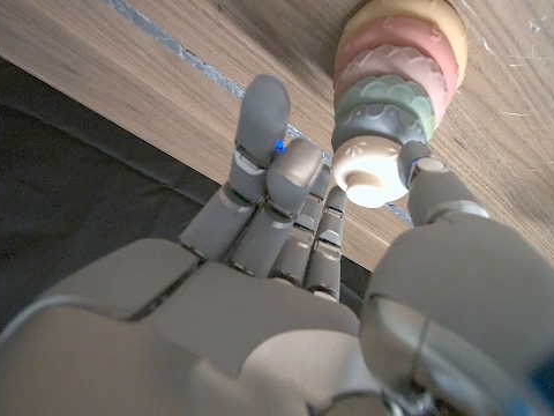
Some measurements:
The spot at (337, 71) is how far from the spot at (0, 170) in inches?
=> 18.5 in
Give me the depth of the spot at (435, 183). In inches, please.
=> 3.0 in
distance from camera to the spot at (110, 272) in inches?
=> 2.6 in
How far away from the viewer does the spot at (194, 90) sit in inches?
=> 12.4 in
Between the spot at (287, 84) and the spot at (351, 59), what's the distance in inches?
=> 3.8 in
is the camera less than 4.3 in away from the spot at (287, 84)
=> No
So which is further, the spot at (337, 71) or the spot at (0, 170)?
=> The spot at (0, 170)
